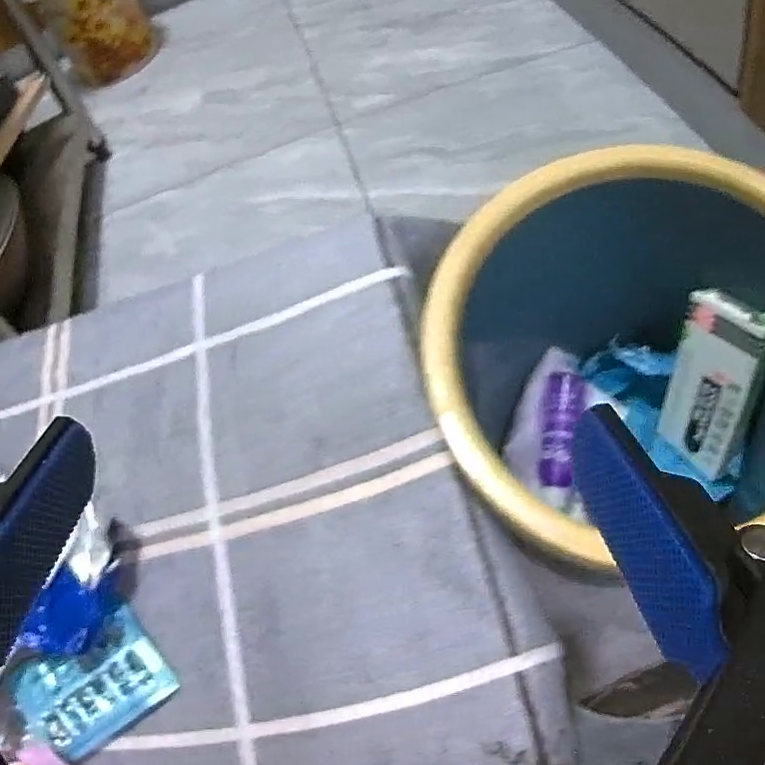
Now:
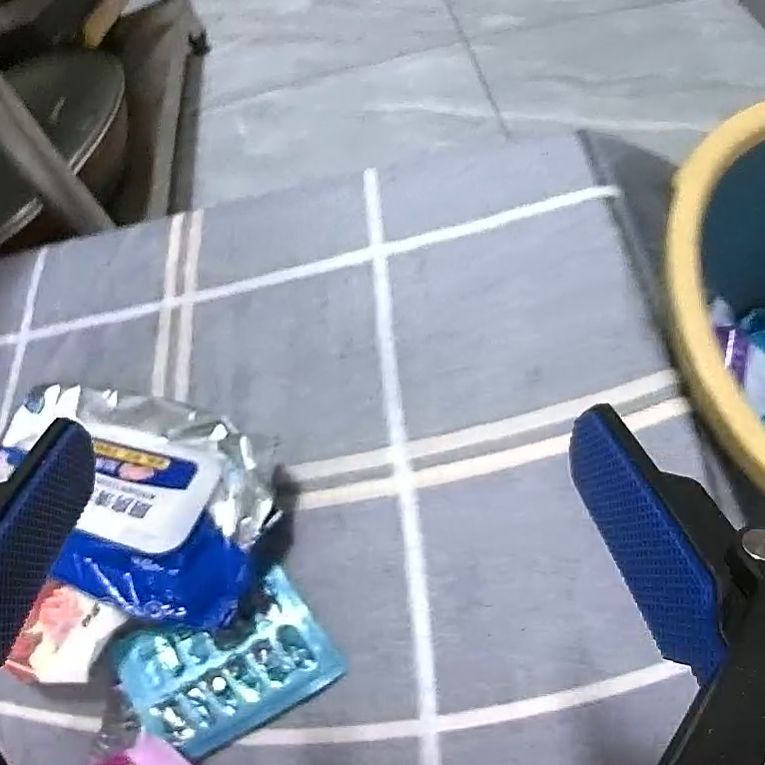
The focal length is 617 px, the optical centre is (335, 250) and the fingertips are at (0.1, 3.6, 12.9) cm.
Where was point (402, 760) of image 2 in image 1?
[227, 761]
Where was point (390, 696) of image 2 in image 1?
[214, 708]
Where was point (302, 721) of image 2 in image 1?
[149, 729]
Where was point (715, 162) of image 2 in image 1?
[483, 234]
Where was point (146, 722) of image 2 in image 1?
[36, 733]
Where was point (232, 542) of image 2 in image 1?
[85, 586]
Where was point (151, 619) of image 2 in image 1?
[31, 649]
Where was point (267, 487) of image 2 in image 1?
[107, 543]
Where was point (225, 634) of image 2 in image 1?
[86, 659]
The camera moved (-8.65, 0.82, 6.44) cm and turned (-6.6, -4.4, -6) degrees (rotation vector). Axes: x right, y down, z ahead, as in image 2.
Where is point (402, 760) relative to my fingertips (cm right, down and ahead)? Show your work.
Same point in image 1: (227, 761)
Lens distortion: too large to triangulate
Depth ≈ 18.6 cm
Right of the camera ≈ 2.8 cm
Down from the camera ≈ 20.8 cm
From the fingertips = (right, down, depth) − fingertips = (2.8, 20.8, 18.6) − (0.1, 3.6, 12.9) = (2.7, 17.2, 5.7) cm
If I closed now, would that point be between the fingertips? no
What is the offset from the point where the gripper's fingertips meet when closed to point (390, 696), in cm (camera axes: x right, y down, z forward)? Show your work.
Same point in image 1: (214, 708)
Lens distortion: too large to triangulate
Depth ≈ 20.6 cm
Right of the camera ≈ 2.3 cm
Down from the camera ≈ 18.5 cm
From the fingertips = (right, down, depth) − fingertips = (2.3, 18.5, 20.6) − (0.1, 3.6, 12.9) = (2.2, 14.9, 7.7) cm
If I closed now, would that point be between the fingertips? no
